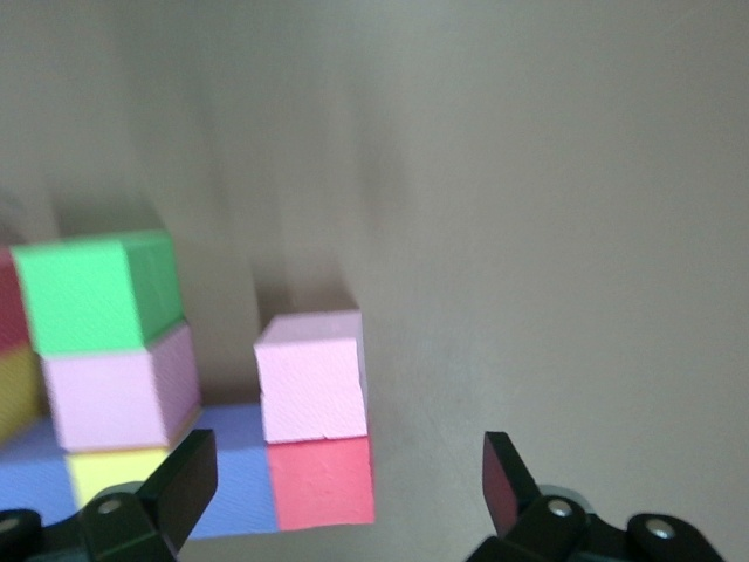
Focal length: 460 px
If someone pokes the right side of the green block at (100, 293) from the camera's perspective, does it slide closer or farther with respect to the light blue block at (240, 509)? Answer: farther
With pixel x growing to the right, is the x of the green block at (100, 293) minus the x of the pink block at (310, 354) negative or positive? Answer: negative
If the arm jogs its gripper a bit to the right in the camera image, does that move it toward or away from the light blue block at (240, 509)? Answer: away from
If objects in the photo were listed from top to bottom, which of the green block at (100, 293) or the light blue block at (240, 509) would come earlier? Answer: the green block
